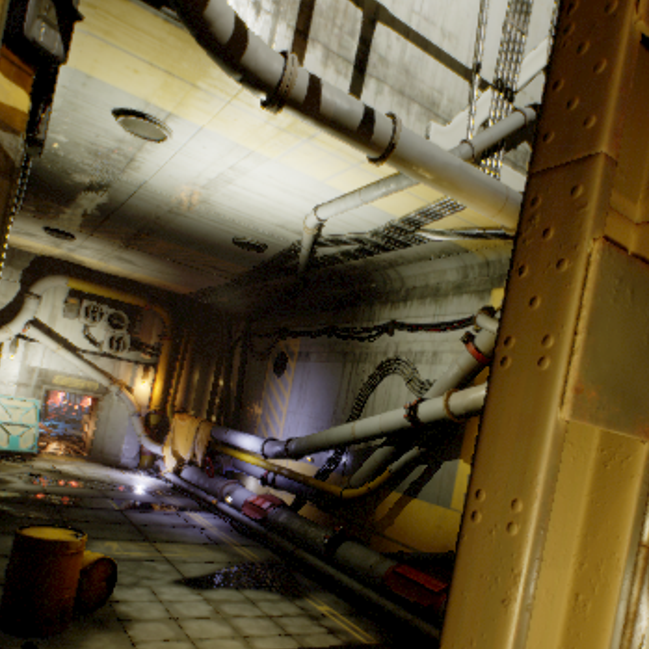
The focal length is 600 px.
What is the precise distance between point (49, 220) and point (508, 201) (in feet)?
44.0

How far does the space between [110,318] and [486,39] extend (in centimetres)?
1801

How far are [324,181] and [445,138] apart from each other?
2.45 metres

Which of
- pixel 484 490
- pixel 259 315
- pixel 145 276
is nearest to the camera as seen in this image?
pixel 484 490

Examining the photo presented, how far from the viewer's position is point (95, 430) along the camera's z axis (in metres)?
23.7

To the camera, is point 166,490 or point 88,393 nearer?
point 166,490

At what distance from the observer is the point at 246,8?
297 inches

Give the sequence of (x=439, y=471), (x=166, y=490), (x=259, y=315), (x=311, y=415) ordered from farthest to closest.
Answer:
(x=259, y=315)
(x=166, y=490)
(x=311, y=415)
(x=439, y=471)

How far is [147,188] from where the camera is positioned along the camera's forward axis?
13062mm

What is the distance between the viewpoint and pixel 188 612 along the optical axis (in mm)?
8539

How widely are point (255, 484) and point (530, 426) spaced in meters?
18.5

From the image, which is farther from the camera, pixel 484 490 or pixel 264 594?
pixel 264 594

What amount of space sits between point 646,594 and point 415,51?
328 inches

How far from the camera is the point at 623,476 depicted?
1.66 m

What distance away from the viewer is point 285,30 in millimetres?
7776

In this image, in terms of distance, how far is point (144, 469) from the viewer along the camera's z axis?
23.5m

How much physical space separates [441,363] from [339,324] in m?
4.82

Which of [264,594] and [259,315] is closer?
[264,594]

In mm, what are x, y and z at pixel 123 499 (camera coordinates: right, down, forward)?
(-5613, 5012, 16711)

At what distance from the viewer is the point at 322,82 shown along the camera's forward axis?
24.1ft

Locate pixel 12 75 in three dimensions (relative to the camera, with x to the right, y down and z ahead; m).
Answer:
(-2.86, -2.22, 6.31)

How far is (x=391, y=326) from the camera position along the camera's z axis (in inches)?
572

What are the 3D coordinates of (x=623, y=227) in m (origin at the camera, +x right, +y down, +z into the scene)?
(0.94, -0.29, 1.87)
